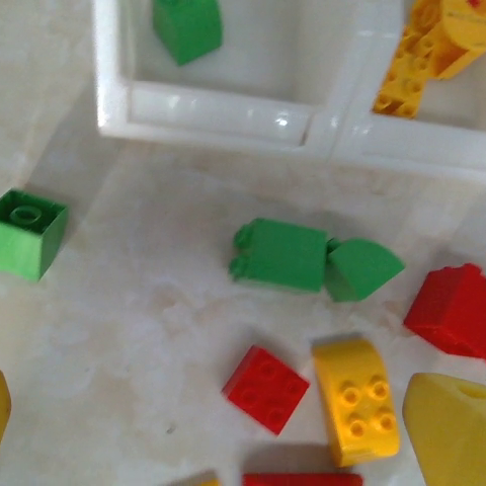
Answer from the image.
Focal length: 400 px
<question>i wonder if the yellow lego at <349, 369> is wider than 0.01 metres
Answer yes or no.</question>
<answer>Yes</answer>
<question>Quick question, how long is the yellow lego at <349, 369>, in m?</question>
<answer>0.059 metres</answer>
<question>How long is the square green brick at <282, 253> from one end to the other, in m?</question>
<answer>0.047 metres</answer>
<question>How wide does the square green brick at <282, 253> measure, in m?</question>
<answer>0.032 metres</answer>
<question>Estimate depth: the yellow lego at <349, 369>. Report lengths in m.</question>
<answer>0.204 metres</answer>
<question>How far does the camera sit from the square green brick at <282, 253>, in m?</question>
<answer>0.198 metres</answer>
